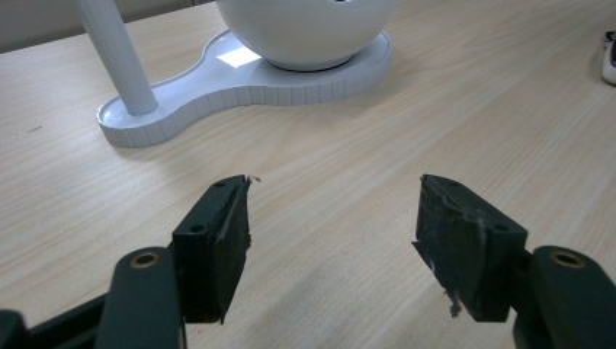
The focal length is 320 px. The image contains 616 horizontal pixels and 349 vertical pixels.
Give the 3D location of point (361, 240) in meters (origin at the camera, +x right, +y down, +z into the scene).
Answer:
(0.025, 0.031, 0.147)

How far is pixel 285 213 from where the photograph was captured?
0.531ft

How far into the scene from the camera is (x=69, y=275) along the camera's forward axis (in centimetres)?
14.0

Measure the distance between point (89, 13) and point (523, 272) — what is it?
9.05 inches

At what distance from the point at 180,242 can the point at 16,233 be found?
0.152m

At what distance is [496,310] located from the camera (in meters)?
0.072

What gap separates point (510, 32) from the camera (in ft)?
1.129

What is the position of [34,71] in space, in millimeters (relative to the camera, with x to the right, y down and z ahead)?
(-271, -102, 310)

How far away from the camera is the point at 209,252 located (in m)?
0.068

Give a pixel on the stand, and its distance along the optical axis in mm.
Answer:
[240,87], 238 mm

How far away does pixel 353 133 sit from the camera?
212 mm

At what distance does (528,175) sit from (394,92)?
0.377ft

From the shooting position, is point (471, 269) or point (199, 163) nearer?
point (471, 269)

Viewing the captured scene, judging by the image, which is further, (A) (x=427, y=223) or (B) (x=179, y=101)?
(B) (x=179, y=101)

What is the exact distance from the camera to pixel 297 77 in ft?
0.799

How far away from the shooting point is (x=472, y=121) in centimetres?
21.8

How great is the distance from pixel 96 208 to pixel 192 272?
135 mm
